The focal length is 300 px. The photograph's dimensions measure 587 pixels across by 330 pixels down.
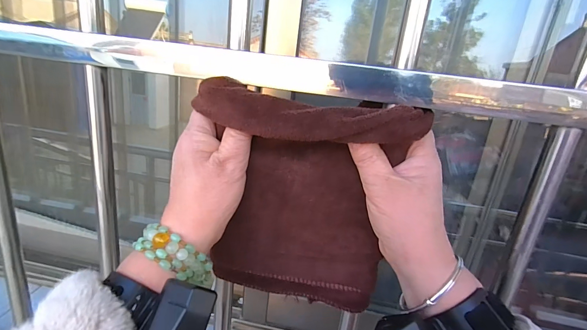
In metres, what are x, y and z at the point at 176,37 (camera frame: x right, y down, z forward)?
(-0.245, -0.266, 0.631)

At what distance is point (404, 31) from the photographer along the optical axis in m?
0.217

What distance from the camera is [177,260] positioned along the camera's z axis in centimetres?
20.8

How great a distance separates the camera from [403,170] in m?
0.225

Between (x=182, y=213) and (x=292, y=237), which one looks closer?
(x=182, y=213)

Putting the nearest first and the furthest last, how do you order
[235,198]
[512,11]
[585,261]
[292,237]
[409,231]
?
[409,231], [235,198], [292,237], [512,11], [585,261]

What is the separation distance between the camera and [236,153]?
0.752 feet

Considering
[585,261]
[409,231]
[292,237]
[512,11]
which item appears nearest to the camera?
[409,231]

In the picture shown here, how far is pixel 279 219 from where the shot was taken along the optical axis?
0.254 m

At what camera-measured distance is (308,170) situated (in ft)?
0.794

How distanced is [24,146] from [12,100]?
11.3 cm

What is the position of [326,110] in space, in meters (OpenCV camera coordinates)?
(0.024, -0.039, 0.215)

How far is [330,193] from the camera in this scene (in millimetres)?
241

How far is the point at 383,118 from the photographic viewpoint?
20.7 centimetres

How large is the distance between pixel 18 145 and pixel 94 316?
78.4cm

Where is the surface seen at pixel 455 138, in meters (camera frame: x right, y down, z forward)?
(0.226, -0.037, 0.422)

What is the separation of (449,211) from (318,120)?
1.083 feet

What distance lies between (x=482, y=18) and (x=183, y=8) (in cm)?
53.7

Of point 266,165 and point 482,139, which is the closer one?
point 266,165

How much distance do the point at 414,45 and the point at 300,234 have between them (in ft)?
0.560

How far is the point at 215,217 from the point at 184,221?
22 mm

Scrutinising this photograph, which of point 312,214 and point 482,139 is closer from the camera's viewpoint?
point 312,214

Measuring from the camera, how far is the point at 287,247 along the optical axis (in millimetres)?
263
